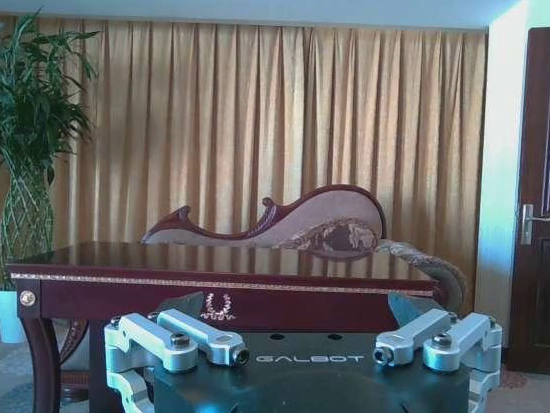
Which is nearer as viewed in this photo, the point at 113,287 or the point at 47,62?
the point at 113,287

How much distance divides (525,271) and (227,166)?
86.60 inches

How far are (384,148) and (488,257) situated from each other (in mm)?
1148

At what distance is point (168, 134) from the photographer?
3.212m

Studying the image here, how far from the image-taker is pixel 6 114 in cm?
237.5

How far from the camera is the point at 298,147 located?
3.152m

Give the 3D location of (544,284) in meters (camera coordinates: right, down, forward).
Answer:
(1.583, 0.459, 2.263)

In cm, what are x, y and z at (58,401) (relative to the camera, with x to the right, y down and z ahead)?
(-66.6, 60.1, 119.2)

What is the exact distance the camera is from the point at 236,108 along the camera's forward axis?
10.502 ft

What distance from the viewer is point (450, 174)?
3.216 meters

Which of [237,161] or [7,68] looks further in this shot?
[237,161]

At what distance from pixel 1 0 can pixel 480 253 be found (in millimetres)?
3854

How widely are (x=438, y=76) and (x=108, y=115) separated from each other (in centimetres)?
272.5

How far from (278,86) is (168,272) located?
241.9 centimetres

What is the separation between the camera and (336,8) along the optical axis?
8.835 ft

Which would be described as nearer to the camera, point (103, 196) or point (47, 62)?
point (47, 62)

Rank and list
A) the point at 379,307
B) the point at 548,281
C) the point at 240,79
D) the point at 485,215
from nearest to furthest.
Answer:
the point at 379,307, the point at 548,281, the point at 485,215, the point at 240,79

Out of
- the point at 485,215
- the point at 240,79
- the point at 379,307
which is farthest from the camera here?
the point at 240,79

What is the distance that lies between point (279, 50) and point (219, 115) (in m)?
0.716

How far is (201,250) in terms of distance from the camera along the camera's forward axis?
1.384m

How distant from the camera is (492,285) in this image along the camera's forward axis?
8.478 ft

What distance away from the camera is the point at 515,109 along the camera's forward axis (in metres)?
2.394

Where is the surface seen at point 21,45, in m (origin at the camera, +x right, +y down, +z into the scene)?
(-1.641, -1.043, 2.527)
